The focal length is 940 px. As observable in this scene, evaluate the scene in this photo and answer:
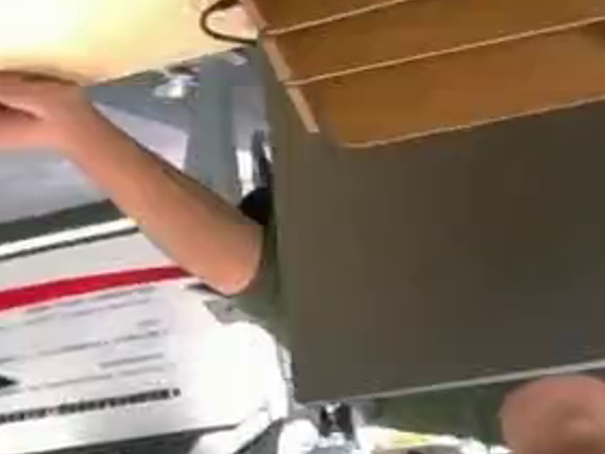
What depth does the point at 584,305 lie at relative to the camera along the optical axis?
376mm

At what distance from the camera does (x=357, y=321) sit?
392 mm

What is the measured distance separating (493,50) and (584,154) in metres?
0.117

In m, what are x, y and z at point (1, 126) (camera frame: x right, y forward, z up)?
(-0.221, 0.672, 0.073)

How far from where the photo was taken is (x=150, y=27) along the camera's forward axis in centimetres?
62.1

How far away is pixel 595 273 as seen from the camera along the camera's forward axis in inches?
14.96

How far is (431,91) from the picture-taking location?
30.3 centimetres

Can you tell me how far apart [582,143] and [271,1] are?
18.5cm

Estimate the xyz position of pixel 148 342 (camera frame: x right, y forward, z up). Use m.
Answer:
(-0.923, 5.442, -0.687)

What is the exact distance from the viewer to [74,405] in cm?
544.4

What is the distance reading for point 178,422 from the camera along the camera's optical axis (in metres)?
5.404

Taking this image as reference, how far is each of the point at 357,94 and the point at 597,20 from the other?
74mm

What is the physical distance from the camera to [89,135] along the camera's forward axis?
696mm

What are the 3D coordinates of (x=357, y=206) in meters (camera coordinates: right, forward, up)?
(0.023, 0.410, 0.008)

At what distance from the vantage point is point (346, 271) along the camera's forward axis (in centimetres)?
40.1
